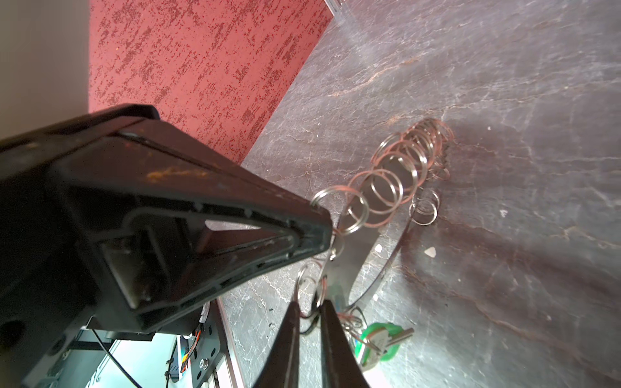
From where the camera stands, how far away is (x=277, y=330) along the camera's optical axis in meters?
0.263

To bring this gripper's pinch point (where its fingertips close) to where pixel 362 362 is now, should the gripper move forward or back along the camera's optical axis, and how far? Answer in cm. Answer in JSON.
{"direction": "forward", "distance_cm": 3.0}

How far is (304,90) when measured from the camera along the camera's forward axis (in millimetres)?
526

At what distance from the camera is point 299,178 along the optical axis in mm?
377

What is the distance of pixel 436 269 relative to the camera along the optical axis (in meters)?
0.181

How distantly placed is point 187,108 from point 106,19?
20.0 cm

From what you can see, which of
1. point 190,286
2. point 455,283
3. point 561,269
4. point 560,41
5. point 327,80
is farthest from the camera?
point 327,80

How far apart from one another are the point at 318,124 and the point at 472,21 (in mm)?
246

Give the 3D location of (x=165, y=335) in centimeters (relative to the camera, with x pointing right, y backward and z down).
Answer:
(-29.0, -44.6, 28.4)

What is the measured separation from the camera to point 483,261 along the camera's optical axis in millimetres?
163

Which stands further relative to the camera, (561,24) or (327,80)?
(327,80)

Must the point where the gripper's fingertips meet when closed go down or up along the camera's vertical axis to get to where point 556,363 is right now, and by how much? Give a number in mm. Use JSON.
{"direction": "down", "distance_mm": 42}

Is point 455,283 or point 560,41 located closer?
point 455,283

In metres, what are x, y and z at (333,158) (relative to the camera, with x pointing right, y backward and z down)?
(0.041, -0.337, -0.042)

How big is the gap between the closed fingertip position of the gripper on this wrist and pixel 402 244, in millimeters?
147

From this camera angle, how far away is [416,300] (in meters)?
0.181

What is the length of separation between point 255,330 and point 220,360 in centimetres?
7.6

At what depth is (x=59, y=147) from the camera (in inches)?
2.57

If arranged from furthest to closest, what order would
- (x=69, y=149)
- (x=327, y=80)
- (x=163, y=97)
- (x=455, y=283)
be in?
1. (x=163, y=97)
2. (x=327, y=80)
3. (x=455, y=283)
4. (x=69, y=149)

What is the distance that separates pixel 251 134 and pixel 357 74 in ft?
1.190

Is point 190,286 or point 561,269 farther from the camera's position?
point 561,269

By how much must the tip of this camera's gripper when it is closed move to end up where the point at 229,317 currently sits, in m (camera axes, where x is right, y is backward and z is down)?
(-0.117, -0.240, 0.136)

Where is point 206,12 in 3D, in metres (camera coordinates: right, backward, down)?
(-0.239, -0.519, -0.391)

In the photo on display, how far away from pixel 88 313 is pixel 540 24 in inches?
15.25

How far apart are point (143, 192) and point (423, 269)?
204 mm

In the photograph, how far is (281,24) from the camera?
610 millimetres

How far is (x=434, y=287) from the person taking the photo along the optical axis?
177 millimetres
